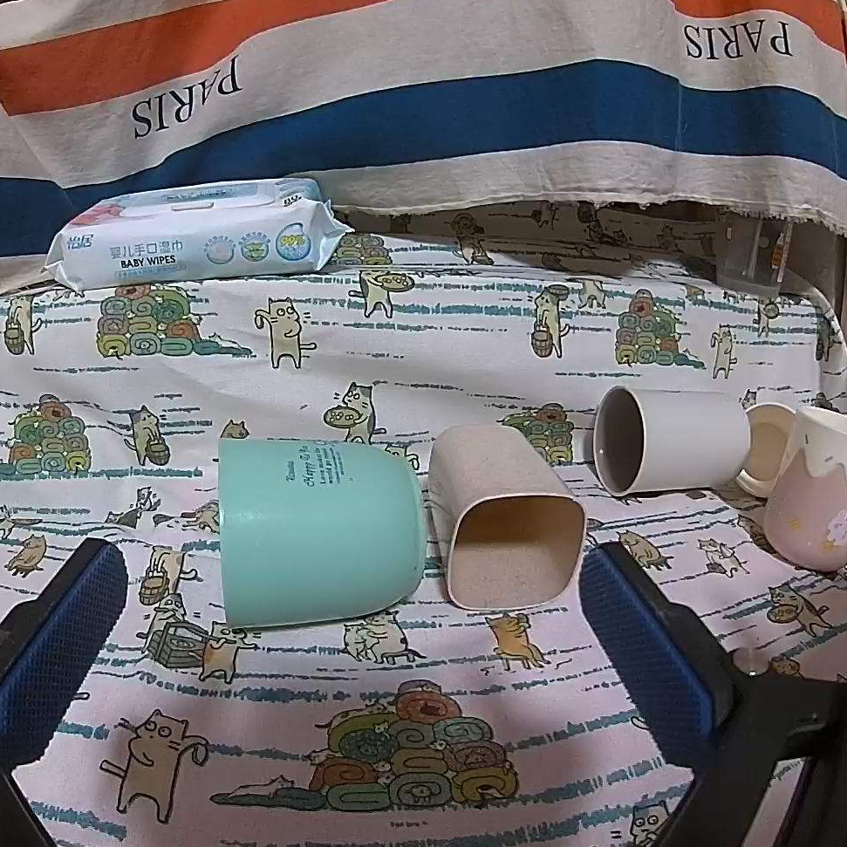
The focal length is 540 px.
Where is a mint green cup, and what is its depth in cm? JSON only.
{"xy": [320, 523], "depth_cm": 21.4}
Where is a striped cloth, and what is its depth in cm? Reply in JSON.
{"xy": [44, 11], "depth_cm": 29.2}
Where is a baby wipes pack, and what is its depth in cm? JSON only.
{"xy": [194, 232], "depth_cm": 34.1}
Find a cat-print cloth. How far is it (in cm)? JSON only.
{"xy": [427, 768], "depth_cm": 16.2}
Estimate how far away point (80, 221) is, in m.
0.346
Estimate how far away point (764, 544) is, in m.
0.275
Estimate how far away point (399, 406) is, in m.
0.397
